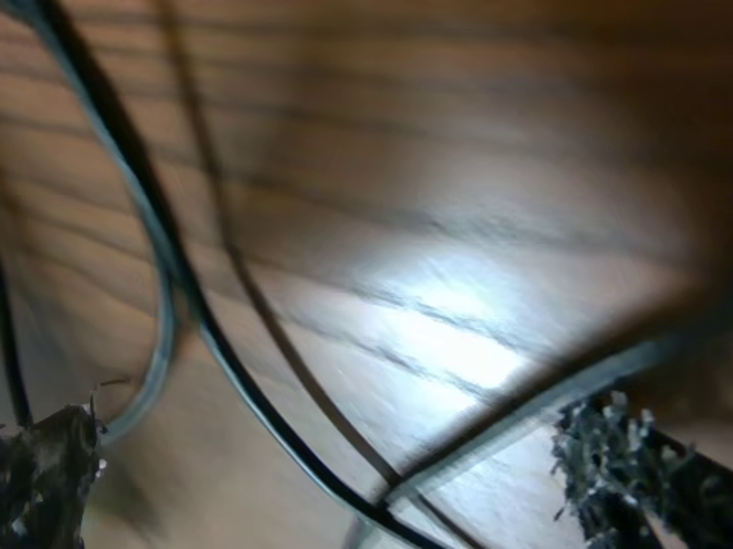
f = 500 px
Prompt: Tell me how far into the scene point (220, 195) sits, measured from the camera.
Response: 105 mm

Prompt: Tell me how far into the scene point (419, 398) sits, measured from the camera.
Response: 111 mm

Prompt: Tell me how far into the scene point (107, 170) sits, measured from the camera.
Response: 113 mm

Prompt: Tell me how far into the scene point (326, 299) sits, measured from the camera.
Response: 108 mm

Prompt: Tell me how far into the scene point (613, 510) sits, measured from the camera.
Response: 84 mm

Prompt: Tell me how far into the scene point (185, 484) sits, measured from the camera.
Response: 168 mm

